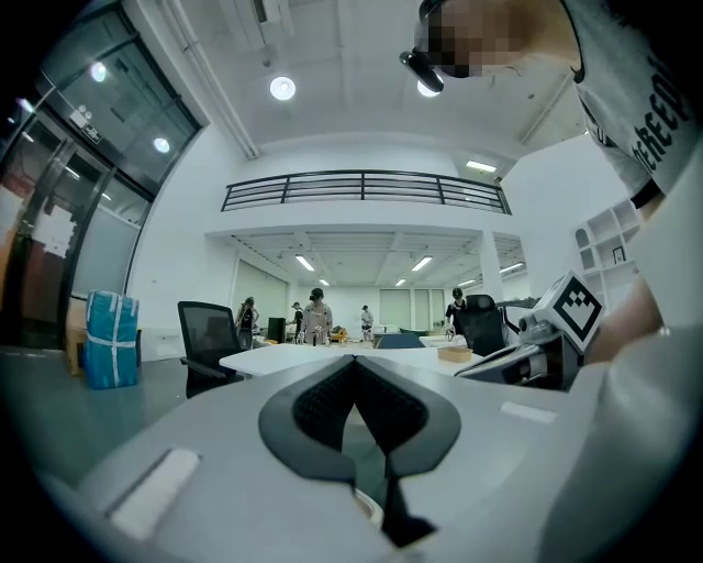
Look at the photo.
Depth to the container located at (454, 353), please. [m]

Roughly 0.66m.

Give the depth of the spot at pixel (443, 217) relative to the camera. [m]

About 2.43m from the camera.

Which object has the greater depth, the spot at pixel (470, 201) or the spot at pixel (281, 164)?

The spot at pixel (281, 164), by depth.

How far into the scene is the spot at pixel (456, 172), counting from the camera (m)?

Close to 2.98m.

